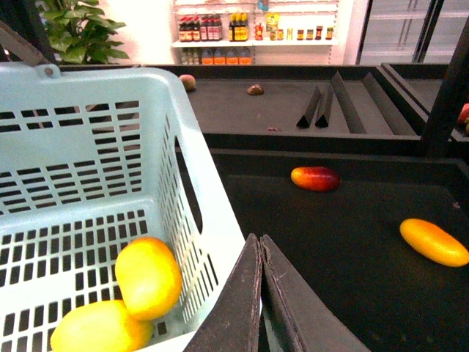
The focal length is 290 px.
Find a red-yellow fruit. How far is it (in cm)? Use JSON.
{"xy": [315, 178], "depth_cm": 74.7}
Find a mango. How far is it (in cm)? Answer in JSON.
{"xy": [148, 276], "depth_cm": 29.4}
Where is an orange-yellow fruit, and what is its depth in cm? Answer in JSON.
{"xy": [434, 243], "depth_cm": 55.4}
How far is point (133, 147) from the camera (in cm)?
37.1
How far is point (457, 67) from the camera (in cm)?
65.3
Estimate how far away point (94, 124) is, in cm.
33.1
